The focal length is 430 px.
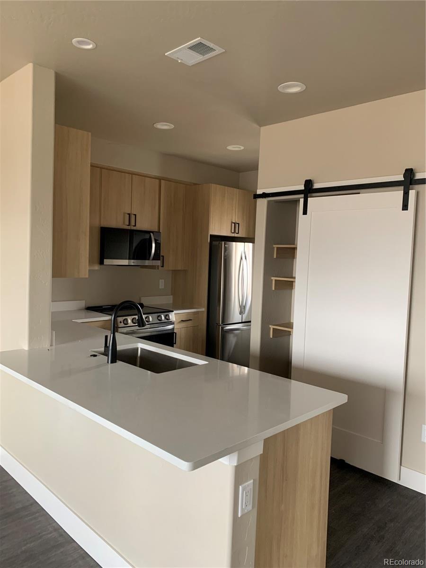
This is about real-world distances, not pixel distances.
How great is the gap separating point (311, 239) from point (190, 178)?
8.05ft

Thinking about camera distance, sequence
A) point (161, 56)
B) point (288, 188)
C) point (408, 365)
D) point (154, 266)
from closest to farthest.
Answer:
point (161, 56)
point (408, 365)
point (288, 188)
point (154, 266)

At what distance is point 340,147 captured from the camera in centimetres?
323

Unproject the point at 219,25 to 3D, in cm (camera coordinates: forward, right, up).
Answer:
(207, 3, 123)

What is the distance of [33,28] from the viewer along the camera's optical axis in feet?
7.13

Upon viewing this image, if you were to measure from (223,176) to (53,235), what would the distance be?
325cm

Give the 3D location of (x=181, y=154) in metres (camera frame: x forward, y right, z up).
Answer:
(5.00, -0.36, 1.49)

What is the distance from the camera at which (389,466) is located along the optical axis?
9.73 feet

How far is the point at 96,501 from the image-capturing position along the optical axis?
2.19 m

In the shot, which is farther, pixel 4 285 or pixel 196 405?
pixel 4 285

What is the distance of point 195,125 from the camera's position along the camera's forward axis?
12.4ft

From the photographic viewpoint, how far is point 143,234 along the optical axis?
464 cm

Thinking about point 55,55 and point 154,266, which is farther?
point 154,266

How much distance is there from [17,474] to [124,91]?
264 cm

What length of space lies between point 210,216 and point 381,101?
2.42 metres

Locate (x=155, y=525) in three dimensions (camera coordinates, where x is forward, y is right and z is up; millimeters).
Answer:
(1866, -247, -1038)

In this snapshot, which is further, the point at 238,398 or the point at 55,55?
the point at 55,55

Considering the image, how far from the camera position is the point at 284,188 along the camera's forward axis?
3592mm

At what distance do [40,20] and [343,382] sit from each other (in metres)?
2.92

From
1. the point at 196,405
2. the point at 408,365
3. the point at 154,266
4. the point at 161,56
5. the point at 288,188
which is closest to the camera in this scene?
the point at 196,405

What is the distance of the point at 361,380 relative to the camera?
3.13 m

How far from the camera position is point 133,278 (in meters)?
5.11

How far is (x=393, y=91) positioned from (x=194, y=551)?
9.37 feet
